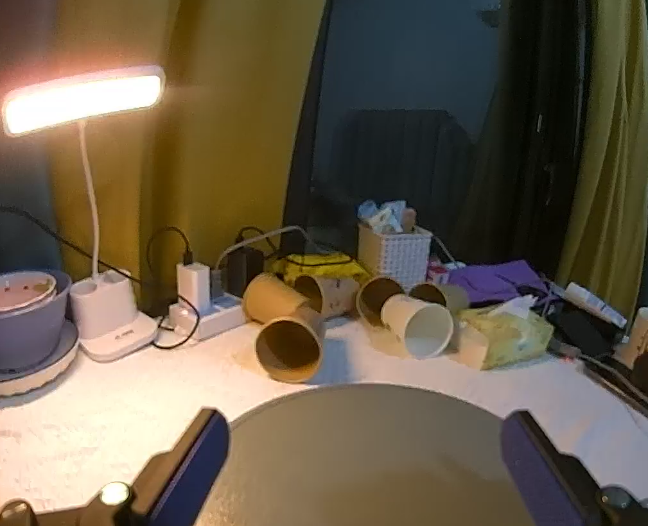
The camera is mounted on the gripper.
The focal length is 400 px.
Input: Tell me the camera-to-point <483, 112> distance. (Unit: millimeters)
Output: 1029
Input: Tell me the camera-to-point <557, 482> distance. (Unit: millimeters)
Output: 68
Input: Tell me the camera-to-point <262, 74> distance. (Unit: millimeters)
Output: 489
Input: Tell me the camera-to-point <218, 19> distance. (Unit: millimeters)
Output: 428
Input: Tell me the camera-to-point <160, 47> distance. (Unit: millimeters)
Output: 396
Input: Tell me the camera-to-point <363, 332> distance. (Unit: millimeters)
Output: 532
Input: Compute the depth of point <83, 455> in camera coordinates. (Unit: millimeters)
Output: 255
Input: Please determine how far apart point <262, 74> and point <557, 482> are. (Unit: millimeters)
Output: 540
